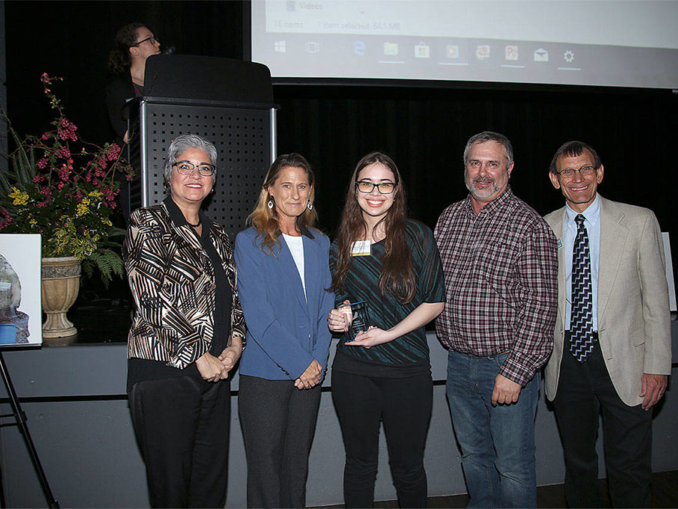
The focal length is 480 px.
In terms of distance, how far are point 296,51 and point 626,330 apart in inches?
87.7

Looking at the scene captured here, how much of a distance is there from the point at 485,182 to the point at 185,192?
108 cm

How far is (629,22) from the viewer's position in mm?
2991

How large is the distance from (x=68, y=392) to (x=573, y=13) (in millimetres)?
3429

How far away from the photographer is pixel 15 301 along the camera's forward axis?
1868mm

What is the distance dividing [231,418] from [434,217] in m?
2.76

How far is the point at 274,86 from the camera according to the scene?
2.98 meters

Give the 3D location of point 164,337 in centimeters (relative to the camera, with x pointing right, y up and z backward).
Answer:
(-53, -25, -148)

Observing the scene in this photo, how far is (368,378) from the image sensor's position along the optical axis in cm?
162

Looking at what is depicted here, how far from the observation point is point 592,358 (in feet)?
6.02

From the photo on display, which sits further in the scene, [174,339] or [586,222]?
[586,222]

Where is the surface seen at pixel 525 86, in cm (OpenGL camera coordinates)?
(115, 103, -294)

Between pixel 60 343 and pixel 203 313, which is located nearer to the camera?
pixel 203 313

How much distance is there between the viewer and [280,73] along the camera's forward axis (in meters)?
2.79

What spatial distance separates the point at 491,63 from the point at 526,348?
1990 millimetres

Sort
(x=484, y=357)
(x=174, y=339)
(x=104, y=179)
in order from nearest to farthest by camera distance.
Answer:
(x=174, y=339), (x=484, y=357), (x=104, y=179)

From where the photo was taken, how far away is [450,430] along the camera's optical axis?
2441 millimetres

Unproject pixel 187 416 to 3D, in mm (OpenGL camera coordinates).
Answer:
(-475, -507, -1517)

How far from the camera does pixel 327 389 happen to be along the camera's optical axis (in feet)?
7.55

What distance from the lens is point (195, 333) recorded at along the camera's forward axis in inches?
59.5

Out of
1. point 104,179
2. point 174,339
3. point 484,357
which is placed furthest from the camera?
point 104,179

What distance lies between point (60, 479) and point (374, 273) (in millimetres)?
1724
